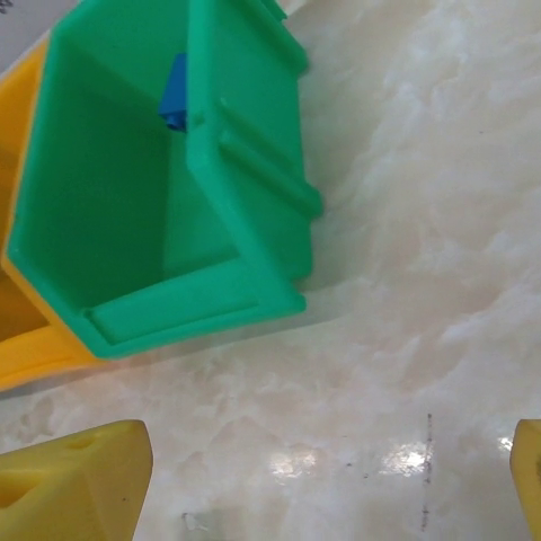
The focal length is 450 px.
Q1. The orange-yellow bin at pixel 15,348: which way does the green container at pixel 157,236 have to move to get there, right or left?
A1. Left

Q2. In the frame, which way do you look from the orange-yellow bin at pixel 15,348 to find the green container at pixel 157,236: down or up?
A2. Up

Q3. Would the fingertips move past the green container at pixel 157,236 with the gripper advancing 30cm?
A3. Yes

